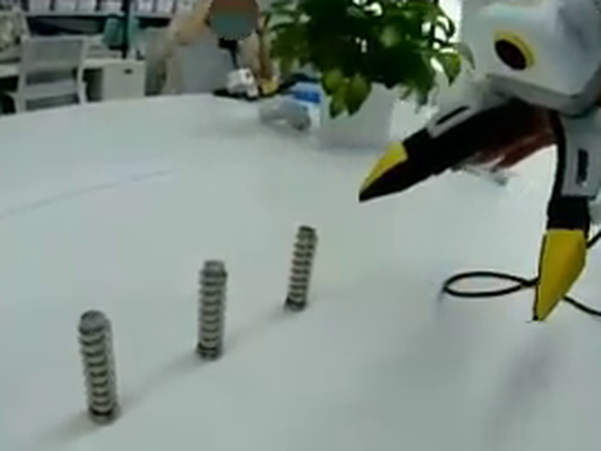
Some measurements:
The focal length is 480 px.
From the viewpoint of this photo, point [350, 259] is 41.6 cm away.
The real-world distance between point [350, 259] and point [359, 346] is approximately 13.1 cm.
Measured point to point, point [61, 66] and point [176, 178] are 274.0 cm apart.
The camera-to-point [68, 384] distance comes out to 22.1 cm.
